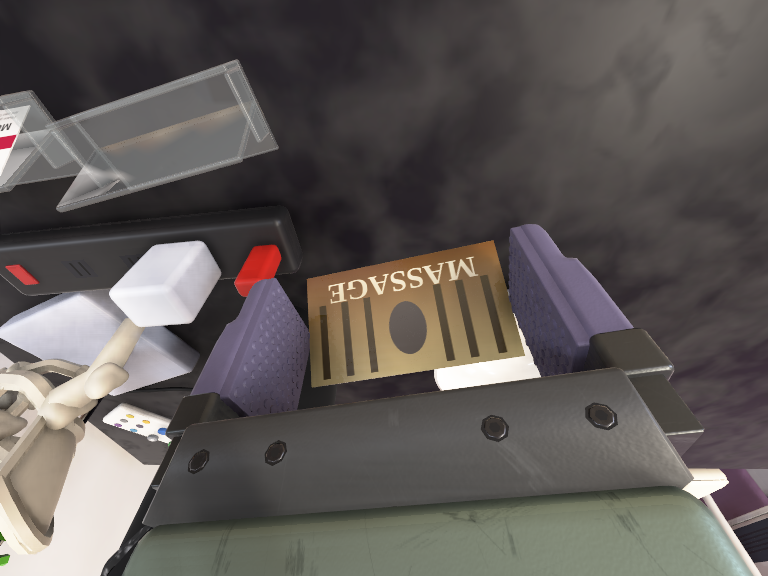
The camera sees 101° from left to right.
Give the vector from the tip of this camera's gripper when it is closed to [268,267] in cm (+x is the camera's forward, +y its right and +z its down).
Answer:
(4.7, -7.0, -1.2)

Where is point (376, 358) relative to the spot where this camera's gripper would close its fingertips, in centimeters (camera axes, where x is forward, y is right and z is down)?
(0.5, -0.8, 2.9)

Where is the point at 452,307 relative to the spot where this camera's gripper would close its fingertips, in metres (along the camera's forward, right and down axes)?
(0.005, 0.024, 0.008)

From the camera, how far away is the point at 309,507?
5.6 cm

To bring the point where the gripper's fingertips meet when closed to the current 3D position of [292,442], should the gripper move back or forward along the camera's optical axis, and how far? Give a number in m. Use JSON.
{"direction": "back", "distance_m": 0.066}

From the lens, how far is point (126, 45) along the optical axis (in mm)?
148

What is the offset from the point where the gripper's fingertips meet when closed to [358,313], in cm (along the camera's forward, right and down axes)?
(1.3, -1.7, 1.1)

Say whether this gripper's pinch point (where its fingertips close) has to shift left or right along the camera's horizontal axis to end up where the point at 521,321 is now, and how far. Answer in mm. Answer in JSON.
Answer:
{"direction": "right", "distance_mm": 46}

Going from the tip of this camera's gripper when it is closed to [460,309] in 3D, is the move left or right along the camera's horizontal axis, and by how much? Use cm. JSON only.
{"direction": "right", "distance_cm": 2.7}

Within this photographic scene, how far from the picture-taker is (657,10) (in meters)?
0.139

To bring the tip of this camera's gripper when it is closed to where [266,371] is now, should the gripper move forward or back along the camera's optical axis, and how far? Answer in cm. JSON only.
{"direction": "back", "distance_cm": 2.4}

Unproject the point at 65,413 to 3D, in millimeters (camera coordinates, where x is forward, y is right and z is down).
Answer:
(197, -197, 78)

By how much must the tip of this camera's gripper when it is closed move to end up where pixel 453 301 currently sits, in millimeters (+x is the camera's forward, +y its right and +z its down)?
(5, 25, 5)

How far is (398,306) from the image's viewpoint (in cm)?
14.1

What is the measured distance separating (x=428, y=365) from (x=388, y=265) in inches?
1.92

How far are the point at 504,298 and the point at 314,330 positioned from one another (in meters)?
0.084

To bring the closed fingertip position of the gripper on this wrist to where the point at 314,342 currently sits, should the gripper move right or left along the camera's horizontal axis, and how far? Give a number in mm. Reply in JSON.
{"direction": "left", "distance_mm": 37}

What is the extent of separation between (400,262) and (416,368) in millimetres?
48

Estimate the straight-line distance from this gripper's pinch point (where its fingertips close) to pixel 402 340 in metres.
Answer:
0.022

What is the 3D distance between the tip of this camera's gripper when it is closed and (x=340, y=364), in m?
0.041
